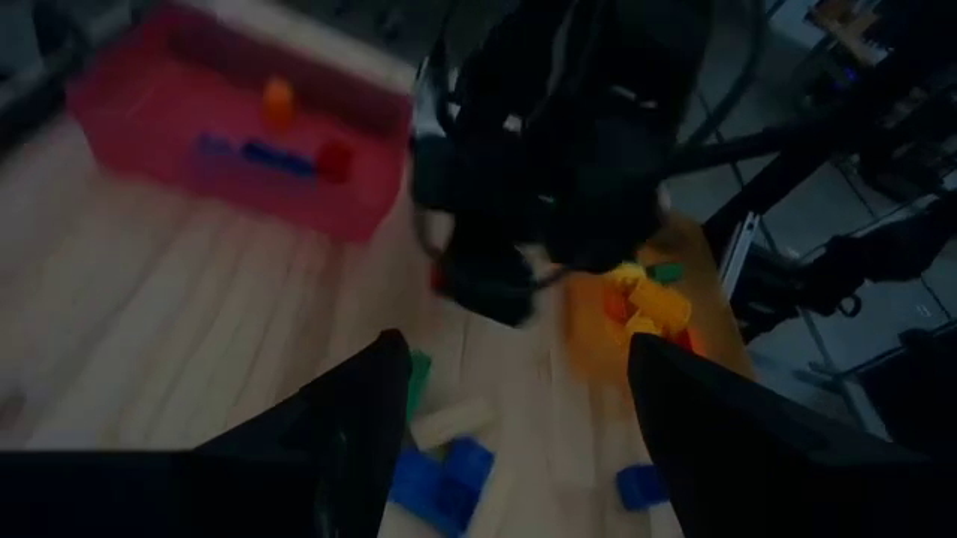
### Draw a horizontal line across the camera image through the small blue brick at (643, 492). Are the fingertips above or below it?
Above

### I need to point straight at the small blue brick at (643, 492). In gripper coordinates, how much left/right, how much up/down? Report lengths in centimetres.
Right 12.4 centimetres / down 25.3 centimetres

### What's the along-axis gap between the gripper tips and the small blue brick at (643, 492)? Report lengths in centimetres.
About 21.9 centimetres

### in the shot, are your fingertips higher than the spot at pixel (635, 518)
Yes

